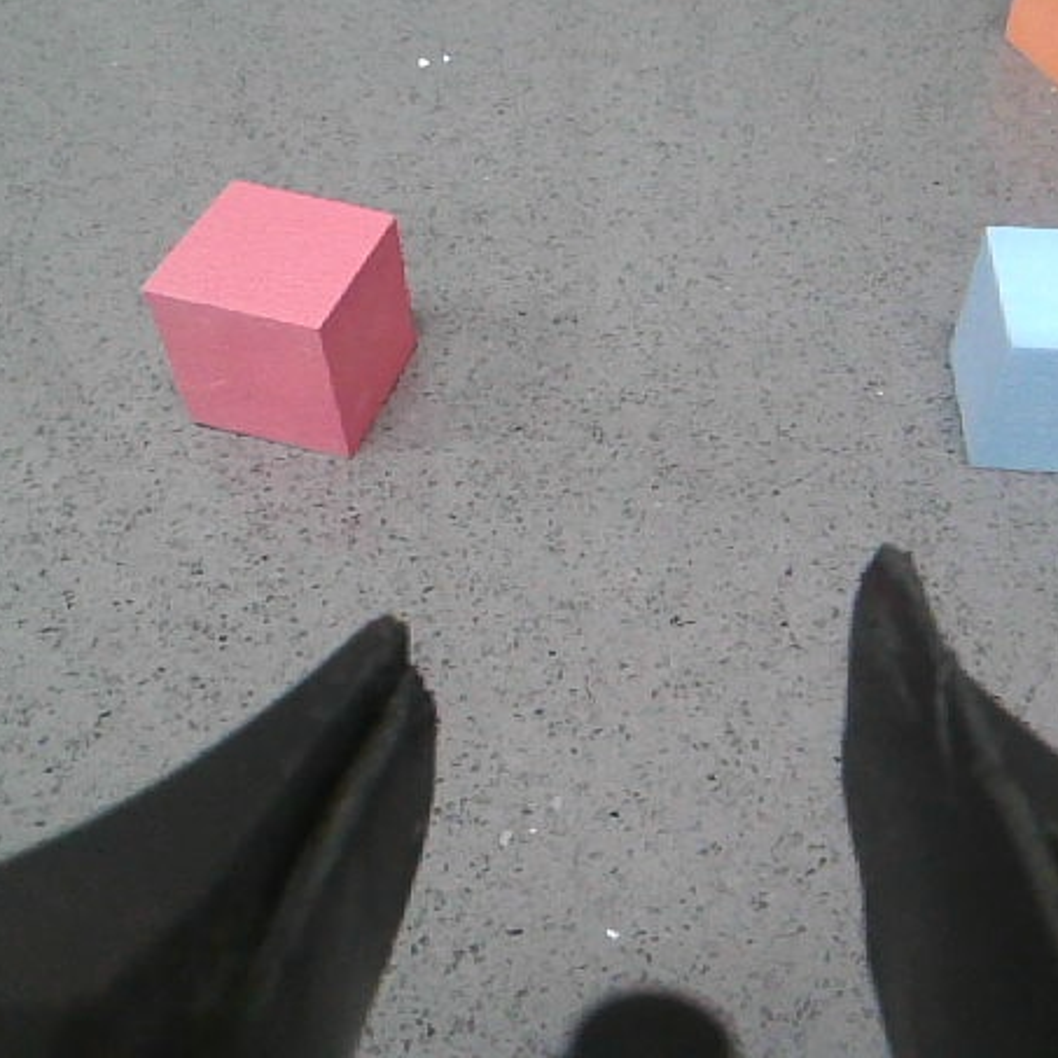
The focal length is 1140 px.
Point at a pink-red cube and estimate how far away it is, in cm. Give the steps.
Position in the image: (276, 300)
Endpoints: (147, 284), (413, 345)
Span in the image = sqrt((413 - 147)**2 + (345 - 284)**2) = 273 px
Actual span ~ 9.3 cm
Depth = focal length * actual span / span in the image = 1140 * 9.3 / 273 = 38.8 cm
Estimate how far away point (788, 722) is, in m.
0.33
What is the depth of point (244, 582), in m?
0.36
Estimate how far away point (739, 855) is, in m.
0.30
